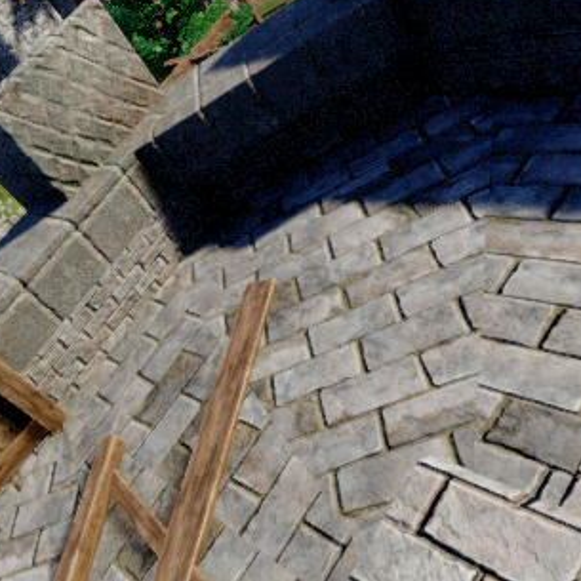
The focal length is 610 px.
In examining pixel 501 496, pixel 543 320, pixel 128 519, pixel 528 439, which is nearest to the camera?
pixel 501 496

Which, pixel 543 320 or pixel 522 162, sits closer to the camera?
pixel 543 320

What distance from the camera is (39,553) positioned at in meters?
3.82

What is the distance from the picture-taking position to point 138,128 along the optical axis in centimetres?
510

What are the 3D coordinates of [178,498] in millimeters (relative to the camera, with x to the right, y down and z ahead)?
(-677, 1241, 3532)

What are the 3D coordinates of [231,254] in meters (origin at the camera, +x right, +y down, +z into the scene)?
(-0.52, -0.30, 5.09)

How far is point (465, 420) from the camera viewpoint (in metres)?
3.16

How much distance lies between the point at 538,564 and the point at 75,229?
3955 mm

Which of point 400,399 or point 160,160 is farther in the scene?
point 160,160

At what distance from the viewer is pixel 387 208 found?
4.54 metres

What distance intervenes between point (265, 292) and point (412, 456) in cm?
175

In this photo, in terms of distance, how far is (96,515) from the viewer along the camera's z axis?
3704 millimetres

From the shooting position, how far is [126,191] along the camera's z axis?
16.1 ft

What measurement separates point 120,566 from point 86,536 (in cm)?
30

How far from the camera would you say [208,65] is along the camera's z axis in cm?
528

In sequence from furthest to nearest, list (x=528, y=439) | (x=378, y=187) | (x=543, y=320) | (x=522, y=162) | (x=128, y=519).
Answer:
1. (x=378, y=187)
2. (x=522, y=162)
3. (x=128, y=519)
4. (x=543, y=320)
5. (x=528, y=439)

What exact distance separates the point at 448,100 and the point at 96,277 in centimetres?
310

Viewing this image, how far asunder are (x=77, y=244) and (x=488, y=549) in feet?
12.6

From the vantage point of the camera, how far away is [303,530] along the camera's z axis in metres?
3.11

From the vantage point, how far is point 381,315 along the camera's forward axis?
3857mm

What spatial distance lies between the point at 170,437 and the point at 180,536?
2.53ft

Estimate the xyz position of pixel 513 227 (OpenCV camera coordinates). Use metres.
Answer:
(1.27, -0.36, 3.88)

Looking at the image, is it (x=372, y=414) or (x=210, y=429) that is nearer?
(x=372, y=414)
